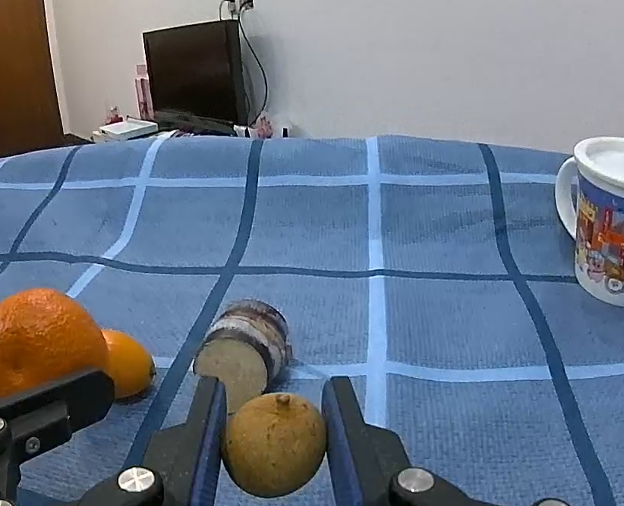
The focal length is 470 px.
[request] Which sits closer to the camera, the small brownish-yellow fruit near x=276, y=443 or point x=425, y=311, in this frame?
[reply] small brownish-yellow fruit near x=276, y=443
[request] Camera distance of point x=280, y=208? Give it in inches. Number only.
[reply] 15.3
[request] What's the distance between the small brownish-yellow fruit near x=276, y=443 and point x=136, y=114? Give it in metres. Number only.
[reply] 3.099
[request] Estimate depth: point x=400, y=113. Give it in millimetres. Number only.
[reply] 1439
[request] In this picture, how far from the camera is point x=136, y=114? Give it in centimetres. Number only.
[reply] 281.8
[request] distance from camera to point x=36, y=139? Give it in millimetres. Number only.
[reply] 3857
